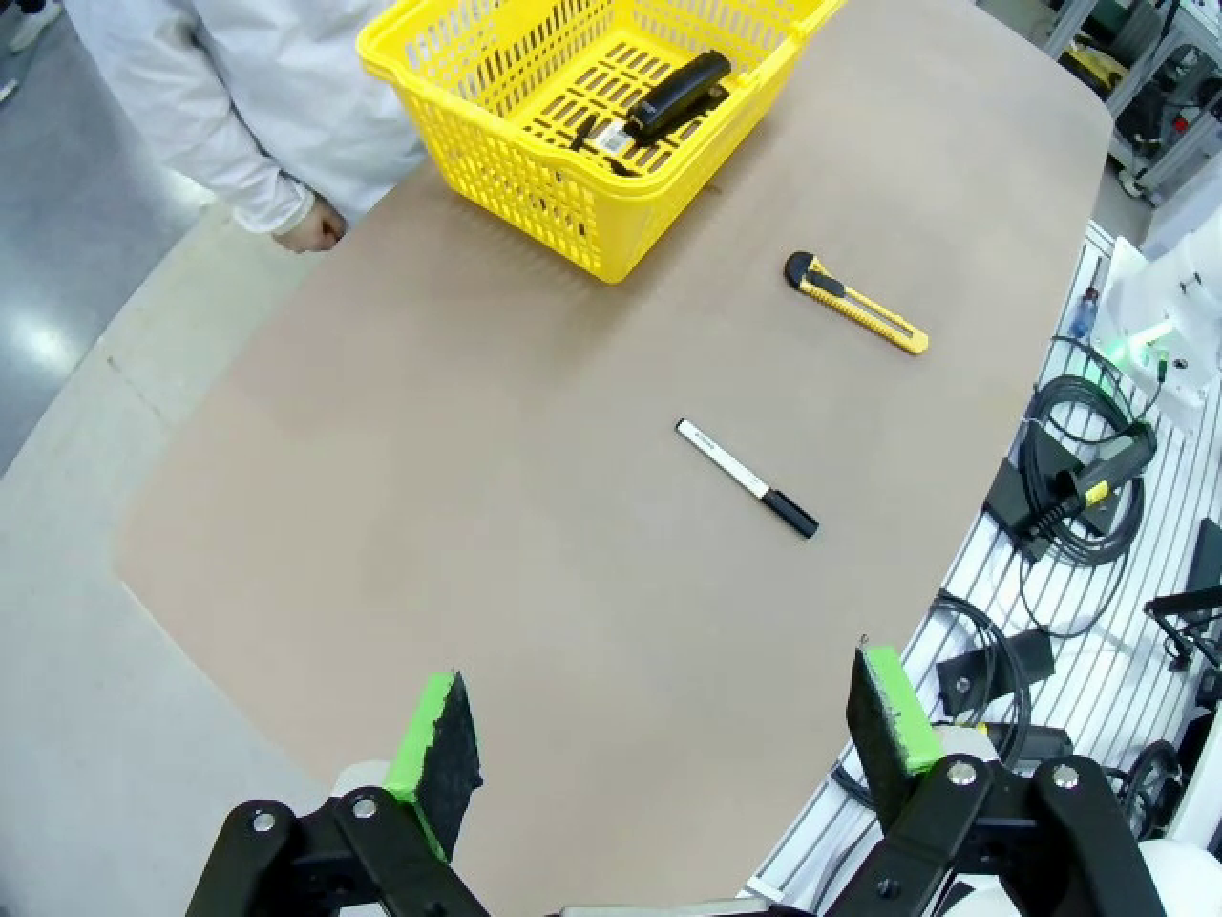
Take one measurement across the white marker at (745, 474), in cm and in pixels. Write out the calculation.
Physical span: about 13.6 cm
Edges: (680, 421), (813, 531)
Apparent span = sqrt((813 - 680)^2 + (531 - 421)^2) = 173 px
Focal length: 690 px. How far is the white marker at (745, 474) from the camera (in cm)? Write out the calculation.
Distance from the camera = focal length * physical span / apparent span = 690 * 13.6 / 173 = 54.2 cm
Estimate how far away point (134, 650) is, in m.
1.25
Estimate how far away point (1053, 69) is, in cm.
70.0
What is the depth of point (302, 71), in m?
0.56
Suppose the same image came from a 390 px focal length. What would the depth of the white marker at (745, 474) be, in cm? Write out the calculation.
Distance from the camera = focal length * physical span / apparent span = 390 * 13.6 / 173 = 30.7 cm
